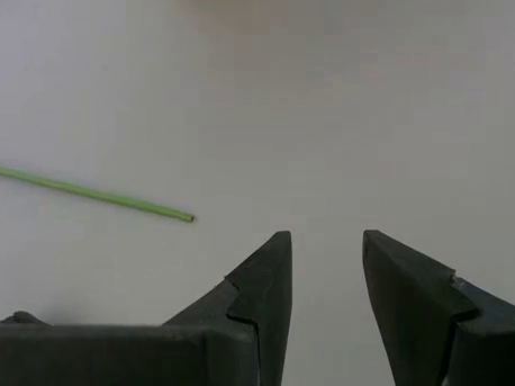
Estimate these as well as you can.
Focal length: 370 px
**Question:** How far forward is the green stem at pixel <116, 199>, measured from the fingertips along where the gripper points? (Unit: cm) Return JSON.
**Answer:** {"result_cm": 11.5}

**Question:** Sideways adjustment for the green stem at pixel <116, 199>? (Unit: cm) Return JSON. Positive means right.
**Answer:** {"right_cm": -12.0}

